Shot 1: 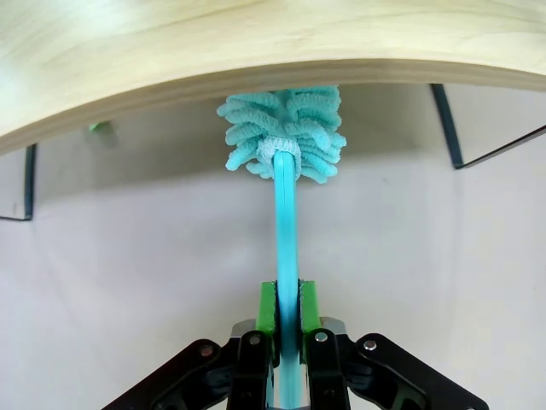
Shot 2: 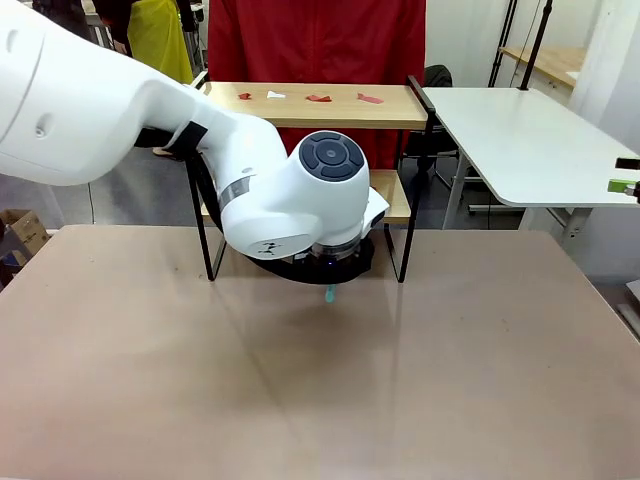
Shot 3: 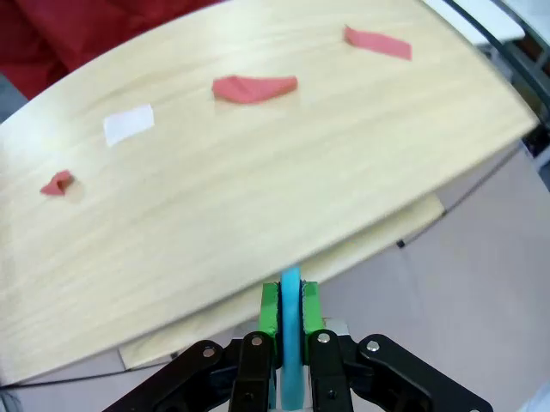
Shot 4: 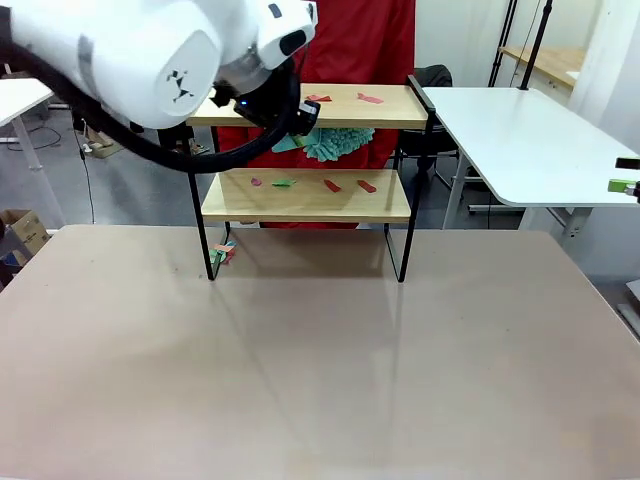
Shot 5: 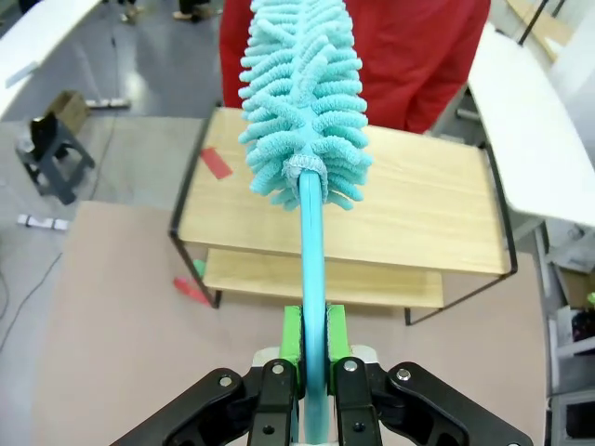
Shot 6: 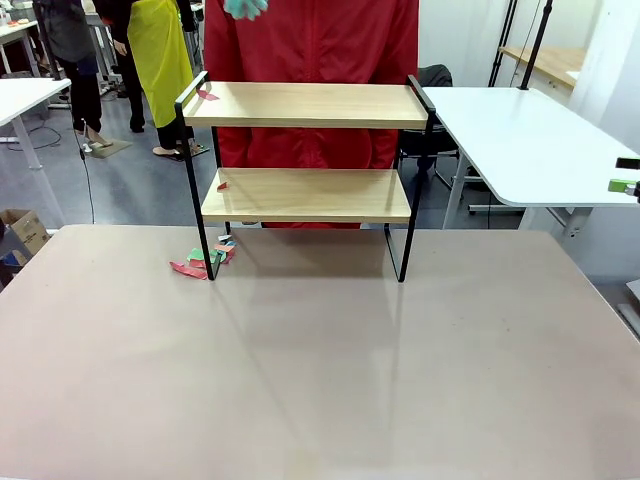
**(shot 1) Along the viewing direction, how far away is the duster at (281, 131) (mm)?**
About 150 mm.

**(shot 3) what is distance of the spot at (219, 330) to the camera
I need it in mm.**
Approximately 290 mm.

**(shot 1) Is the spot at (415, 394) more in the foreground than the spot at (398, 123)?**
Yes.

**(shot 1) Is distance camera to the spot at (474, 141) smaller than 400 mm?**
Yes.

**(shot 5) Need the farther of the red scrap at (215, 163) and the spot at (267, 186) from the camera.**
The red scrap at (215, 163) lies farther out.

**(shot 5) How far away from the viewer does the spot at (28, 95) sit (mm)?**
1991 mm from the camera.

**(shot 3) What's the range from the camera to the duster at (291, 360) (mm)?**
124 mm.

